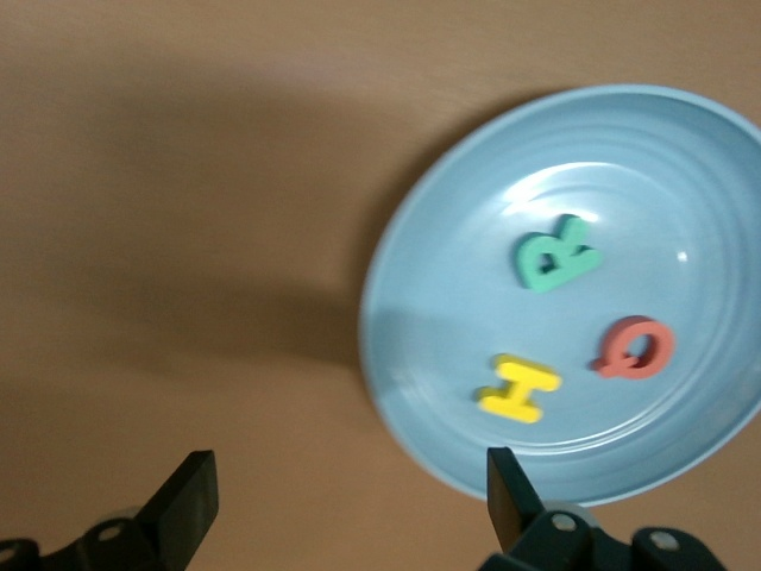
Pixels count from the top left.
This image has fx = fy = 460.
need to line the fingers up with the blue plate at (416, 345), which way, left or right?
right
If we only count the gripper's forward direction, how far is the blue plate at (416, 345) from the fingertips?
56 millimeters
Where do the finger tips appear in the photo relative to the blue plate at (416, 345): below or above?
below
